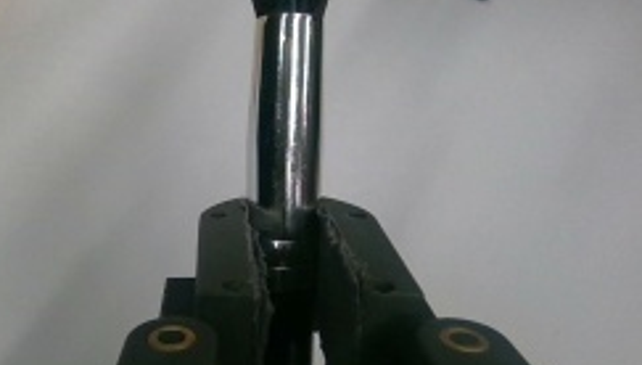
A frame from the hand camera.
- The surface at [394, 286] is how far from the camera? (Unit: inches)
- It's 3.0 in away.
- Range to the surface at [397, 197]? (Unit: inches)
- That's 8.4 in.
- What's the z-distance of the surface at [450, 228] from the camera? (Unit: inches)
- Its depth is about 8.4 in.
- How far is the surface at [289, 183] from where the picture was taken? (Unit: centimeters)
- It's roughly 8.4 cm from the lens.
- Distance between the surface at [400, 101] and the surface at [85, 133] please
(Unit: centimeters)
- Roughly 11.9 cm in a straight line.
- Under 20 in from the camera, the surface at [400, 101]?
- Yes
